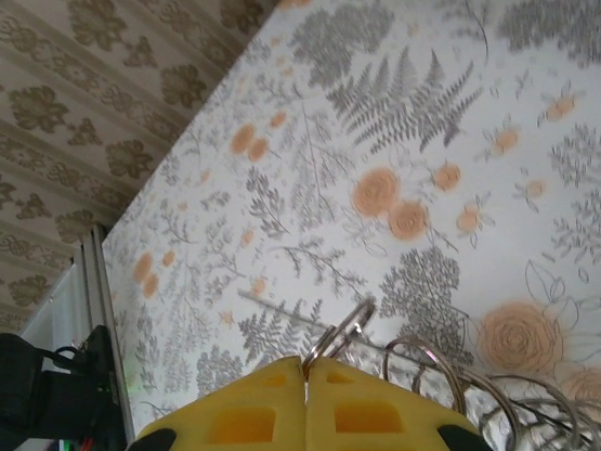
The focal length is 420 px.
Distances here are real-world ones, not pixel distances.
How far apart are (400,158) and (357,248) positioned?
7.7 centimetres

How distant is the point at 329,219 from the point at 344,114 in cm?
10.6

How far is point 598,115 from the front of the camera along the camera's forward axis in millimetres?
241

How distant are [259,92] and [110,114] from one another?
247mm

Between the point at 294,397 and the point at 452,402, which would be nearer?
the point at 294,397

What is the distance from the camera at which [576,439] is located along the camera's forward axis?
0.611 feet

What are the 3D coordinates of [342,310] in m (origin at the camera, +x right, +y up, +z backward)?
(0.030, -0.061, -0.305)

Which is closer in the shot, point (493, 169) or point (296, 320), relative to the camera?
point (493, 169)

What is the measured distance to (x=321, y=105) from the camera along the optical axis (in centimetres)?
41.7

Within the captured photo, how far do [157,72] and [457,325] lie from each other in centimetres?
54.4

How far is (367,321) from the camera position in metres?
0.29

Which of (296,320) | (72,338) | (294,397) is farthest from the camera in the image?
(72,338)

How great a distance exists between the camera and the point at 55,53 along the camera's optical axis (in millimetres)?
538

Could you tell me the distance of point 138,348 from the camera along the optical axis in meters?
0.46

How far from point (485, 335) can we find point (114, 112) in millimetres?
575

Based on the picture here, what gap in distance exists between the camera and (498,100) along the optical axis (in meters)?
0.29

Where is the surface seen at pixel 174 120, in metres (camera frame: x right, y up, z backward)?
(-0.196, 0.163, -0.655)

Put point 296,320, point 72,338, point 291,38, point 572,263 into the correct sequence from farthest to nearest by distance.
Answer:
point 72,338
point 291,38
point 296,320
point 572,263

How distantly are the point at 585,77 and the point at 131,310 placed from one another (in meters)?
0.49

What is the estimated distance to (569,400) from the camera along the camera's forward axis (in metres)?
0.20

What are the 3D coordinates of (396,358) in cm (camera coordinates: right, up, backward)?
(6.0, -8.2, -26.4)

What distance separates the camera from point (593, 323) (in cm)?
20.5

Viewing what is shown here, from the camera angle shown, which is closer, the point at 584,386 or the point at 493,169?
the point at 584,386
